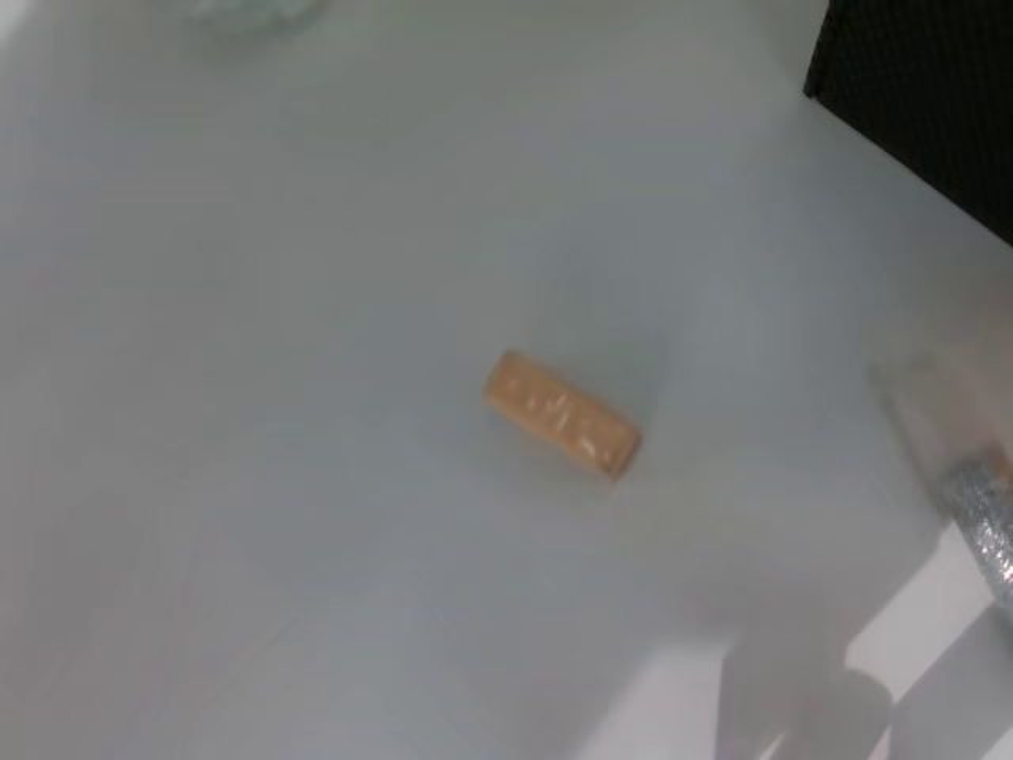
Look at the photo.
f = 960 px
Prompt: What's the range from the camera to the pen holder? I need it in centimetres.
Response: 17.5 centimeters

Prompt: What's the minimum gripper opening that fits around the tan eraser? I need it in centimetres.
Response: 1.2 centimeters

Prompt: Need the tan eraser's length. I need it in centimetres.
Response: 3.3 centimeters

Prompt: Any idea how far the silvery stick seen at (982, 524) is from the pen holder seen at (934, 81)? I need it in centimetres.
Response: 8.6 centimeters

